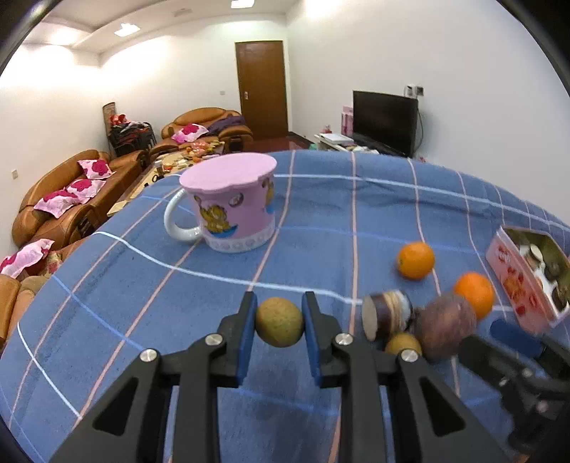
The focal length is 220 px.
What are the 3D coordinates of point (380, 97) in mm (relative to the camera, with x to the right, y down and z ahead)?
(806, -1155, 1305)

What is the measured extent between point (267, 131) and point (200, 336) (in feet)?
14.451

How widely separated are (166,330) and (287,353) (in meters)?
0.099

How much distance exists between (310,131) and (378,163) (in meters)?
3.399

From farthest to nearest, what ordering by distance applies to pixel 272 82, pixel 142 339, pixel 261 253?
pixel 272 82 → pixel 261 253 → pixel 142 339

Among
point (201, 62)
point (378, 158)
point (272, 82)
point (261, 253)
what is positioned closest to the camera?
point (261, 253)

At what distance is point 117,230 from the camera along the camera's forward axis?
0.744 feet

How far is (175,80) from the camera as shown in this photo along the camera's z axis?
2.772m

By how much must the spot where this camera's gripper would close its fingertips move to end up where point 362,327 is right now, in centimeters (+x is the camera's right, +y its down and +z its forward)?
(6.5, 2.9, 2.0)

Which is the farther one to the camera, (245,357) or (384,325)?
(384,325)

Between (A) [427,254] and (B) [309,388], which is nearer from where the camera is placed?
(B) [309,388]

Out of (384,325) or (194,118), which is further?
(194,118)

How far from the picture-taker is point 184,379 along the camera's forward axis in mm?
57

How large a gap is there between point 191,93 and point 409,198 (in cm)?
420.8

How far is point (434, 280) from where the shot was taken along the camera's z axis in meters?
0.178

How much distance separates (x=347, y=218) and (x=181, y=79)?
427.0cm

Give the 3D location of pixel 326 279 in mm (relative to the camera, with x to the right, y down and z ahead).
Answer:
(43, 32, 191)

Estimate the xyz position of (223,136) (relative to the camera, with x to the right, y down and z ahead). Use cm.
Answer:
(-77.7, -152.8, 277.6)

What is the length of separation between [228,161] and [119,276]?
17.7 cm

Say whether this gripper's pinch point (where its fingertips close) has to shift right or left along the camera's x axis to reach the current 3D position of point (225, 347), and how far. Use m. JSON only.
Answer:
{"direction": "left", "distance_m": 0.021}

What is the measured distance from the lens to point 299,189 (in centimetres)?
29.5

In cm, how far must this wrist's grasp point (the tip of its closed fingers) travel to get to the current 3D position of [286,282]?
6.0

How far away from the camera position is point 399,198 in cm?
25.7

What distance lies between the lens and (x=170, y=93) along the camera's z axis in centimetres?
288.1

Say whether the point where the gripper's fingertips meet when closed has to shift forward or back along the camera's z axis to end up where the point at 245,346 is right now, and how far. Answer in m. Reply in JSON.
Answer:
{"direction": "back", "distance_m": 0.048}

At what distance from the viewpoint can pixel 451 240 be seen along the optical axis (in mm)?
217

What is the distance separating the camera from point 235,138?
9.279 ft
